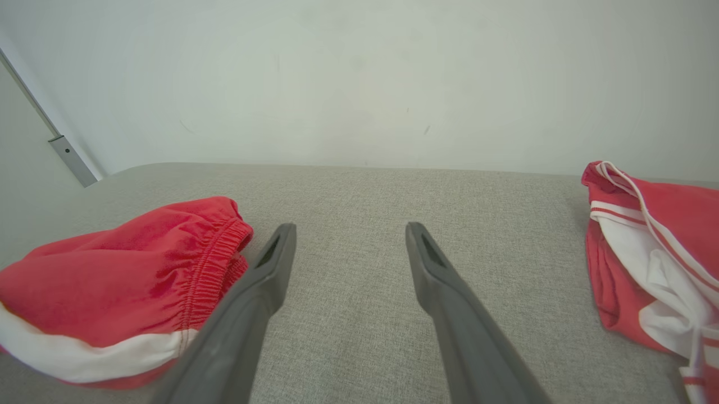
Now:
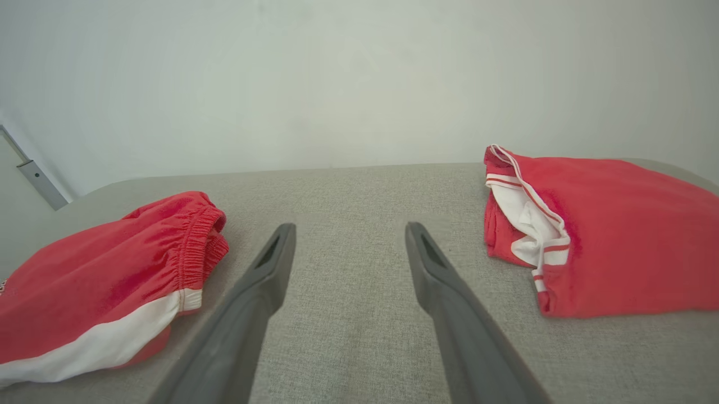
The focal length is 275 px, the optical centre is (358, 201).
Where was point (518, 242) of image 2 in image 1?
[649, 312]
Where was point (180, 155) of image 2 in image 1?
[207, 140]
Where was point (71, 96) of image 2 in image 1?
[100, 72]
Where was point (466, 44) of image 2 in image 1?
[550, 26]
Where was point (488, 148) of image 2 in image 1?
[593, 165]
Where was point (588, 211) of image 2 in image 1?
out of view
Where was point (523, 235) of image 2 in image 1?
[654, 302]
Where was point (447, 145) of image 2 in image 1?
[509, 148]
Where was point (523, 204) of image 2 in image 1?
[649, 252]
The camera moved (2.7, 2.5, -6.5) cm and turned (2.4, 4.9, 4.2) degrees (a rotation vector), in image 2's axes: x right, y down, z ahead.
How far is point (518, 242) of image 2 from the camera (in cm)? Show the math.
Same point in image 1: (649, 312)
Lens distortion: too large to triangulate
Estimated depth ~ 22.3 cm
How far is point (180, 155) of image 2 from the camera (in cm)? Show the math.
Same point in image 1: (207, 140)
Lens distortion: small
Without the rotation = (207, 140) rotated by (-2.4, -4.9, -4.2) degrees = (172, 162)
Shift in x = 172 - 180 = -8 px, too small to triangulate
Estimated depth ~ 68.1 cm
